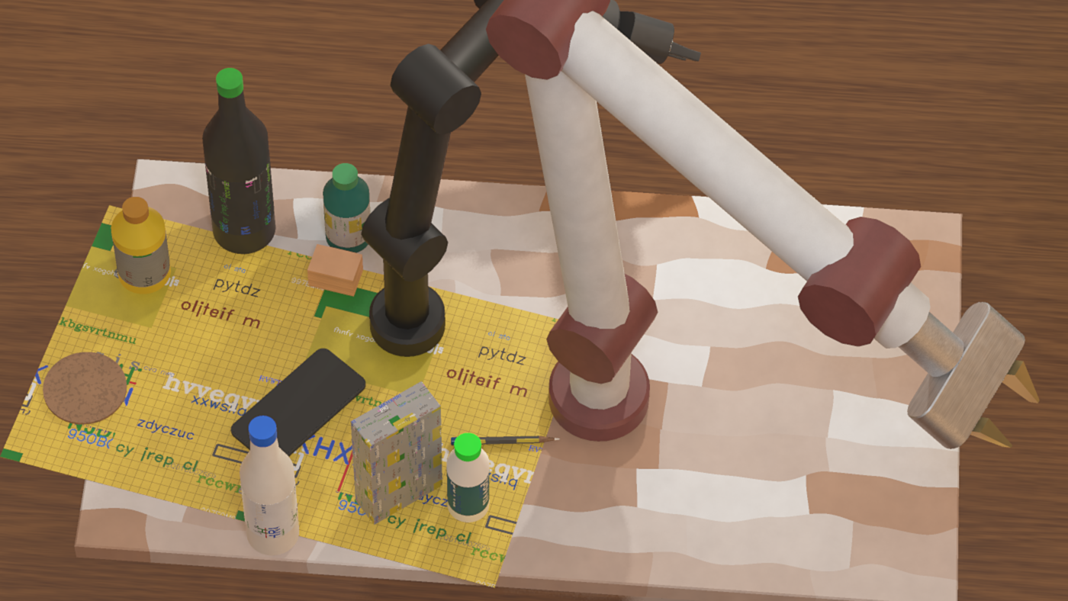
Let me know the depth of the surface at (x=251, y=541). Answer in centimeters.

416

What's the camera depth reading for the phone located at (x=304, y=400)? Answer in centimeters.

427

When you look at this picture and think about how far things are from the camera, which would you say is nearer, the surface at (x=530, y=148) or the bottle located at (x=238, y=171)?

bottle located at (x=238, y=171)

